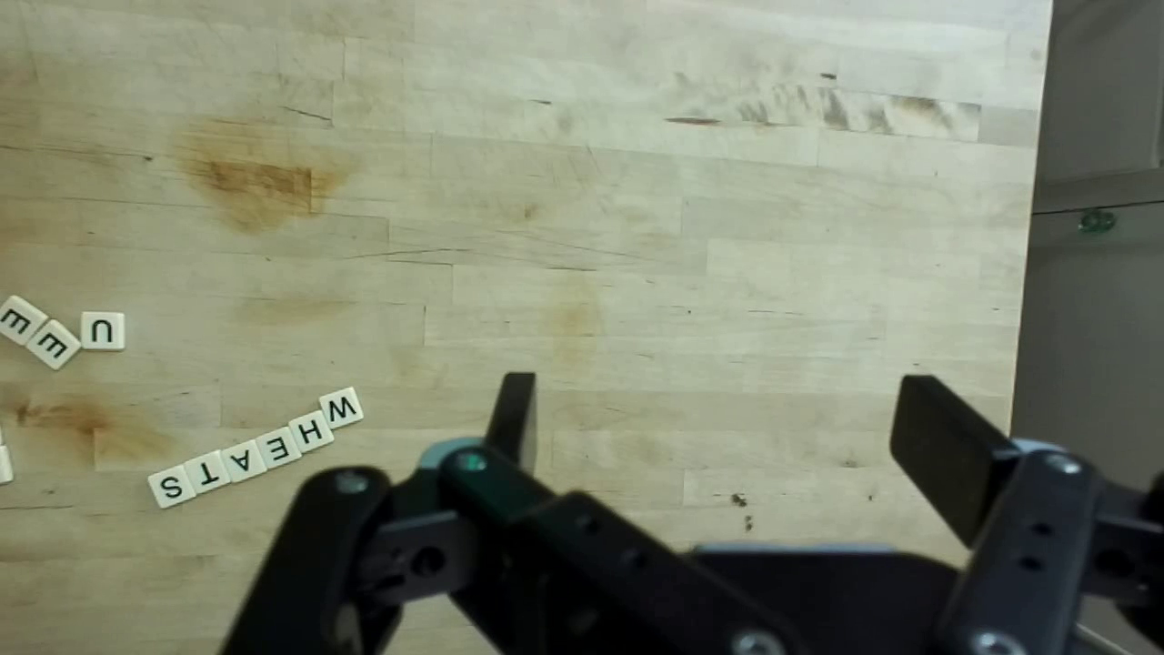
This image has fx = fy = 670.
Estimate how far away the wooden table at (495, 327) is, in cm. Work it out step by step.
Actual span ≈ 53.3 cm
Edges: (127, 327), (1018, 327)
Span in the image = 1018 − 127 = 891 px
Depth = focal length × actual span ÷ span in the image = 670 × 53.3 ÷ 891 = 40.1 cm
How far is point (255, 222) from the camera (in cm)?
35.2
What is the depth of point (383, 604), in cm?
11.0
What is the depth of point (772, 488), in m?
0.420
